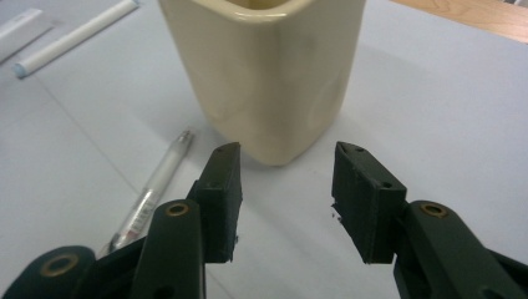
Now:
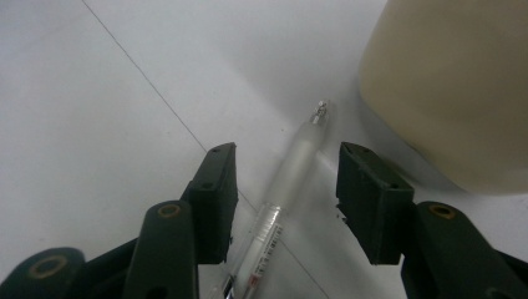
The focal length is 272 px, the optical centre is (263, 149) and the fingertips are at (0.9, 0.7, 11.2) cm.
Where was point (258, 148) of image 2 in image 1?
[148, 163]
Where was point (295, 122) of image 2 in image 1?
[169, 142]
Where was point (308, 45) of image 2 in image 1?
[184, 98]
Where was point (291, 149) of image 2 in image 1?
[165, 159]
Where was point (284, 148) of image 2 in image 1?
[161, 159]
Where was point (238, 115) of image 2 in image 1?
[138, 145]
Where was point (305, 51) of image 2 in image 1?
[182, 101]
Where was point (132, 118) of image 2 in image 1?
[73, 156]
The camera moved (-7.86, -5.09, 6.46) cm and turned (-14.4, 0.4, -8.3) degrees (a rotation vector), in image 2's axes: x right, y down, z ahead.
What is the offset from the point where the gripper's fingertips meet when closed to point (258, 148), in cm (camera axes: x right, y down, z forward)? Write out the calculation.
Match in image 1: (148, 163)
Lens distortion: small
With the camera's turn undone = (148, 163) rotated by (14.4, -0.4, 8.3) degrees = (147, 76)
Disparity in x = 147 - 258 = -111 px
Pixels from centre = 147 - 263 = -116 px
Depth = (focal length * move right - pixels from centre * move ahead) / disparity = (272 * (-7.86) - (-116) * 6.46) / (-111) = (-2137.92 - (-749.36)) / (-111) = -1388.56 / (-111) = 12.5 cm
Right of the camera = (x - centre x) * depth / focal length = (258 - 263) * 12.5 / 272 = -0.2 cm
Down from the camera = (y - centre y) * depth / focal length = (148 - 149) * 12.5 / 272 = 0.0 cm
Offset = (right, down, depth) - fingertips = (-0.2, 0.0, 12.5) - (0.9, 0.7, 11.2) = (-1.1, -0.7, 1.3) cm
Is that point where the fingertips would close? maybe
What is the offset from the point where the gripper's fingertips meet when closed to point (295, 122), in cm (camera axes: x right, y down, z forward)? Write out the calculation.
Match in image 1: (169, 142)
Lens distortion: small
With the camera's turn undone = (169, 142) rotated by (14.4, -0.4, 8.3) degrees = (170, 57)
Disparity in x = 170 - 295 = -125 px
Pixels from centre = 170 - 263 = -93 px
Depth = (focal length * move right - pixels from centre * move ahead) / disparity = (272 * (-7.86) - (-93) * 6.46) / (-125) = (-2137.92 - (-600.78)) / (-125) = -1537.14 / (-125) = 12.3 cm
Right of the camera = (x - centre x) * depth / focal length = (295 - 263) * 12.3 / 272 = 1.4 cm
Down from the camera = (y - centre y) * depth / focal length = (122 - 149) * 12.3 / 272 = -1.2 cm
Offset = (right, down, depth) - fingertips = (1.4, -1.2, 12.3) - (0.9, 0.7, 11.2) = (0.5, -1.9, 1.1) cm
Is that point where the fingertips would close? no
